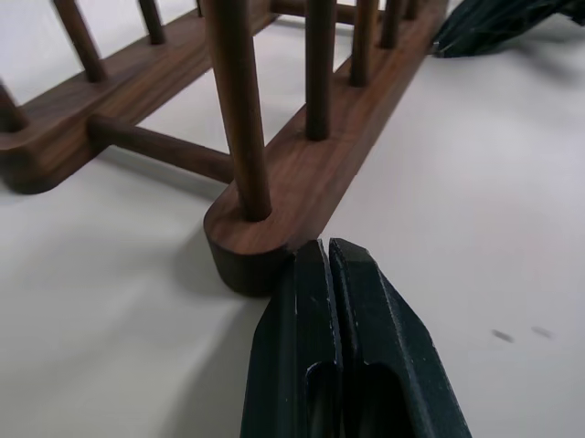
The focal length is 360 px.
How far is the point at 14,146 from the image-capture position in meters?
0.117

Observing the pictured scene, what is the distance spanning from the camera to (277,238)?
0.087m

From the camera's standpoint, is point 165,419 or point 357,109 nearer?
point 165,419

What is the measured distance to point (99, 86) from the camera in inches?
5.63

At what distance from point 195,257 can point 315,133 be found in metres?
0.053

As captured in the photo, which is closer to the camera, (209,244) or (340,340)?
(340,340)

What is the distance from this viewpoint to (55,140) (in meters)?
0.124

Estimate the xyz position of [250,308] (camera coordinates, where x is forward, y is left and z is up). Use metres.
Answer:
(0.093, 0.010, -0.023)

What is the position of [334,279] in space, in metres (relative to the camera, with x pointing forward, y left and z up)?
(0.079, -0.009, -0.013)

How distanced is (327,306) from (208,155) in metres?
0.070

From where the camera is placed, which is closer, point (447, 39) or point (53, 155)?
point (53, 155)

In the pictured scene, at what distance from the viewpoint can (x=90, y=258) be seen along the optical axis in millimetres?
101

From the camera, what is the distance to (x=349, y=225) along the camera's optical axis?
0.111 meters

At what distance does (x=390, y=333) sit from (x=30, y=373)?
7.9cm

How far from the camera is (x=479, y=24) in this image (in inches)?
7.18

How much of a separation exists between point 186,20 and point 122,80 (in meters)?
0.072

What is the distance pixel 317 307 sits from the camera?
6.8cm

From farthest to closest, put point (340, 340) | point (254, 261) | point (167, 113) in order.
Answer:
point (167, 113) → point (254, 261) → point (340, 340)

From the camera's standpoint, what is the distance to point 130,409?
0.075 m

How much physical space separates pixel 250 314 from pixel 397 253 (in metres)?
0.045

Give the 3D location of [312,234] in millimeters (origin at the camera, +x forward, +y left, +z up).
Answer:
(100, -6, -4)

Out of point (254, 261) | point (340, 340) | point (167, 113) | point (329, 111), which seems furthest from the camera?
point (167, 113)

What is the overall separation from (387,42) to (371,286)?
127 millimetres
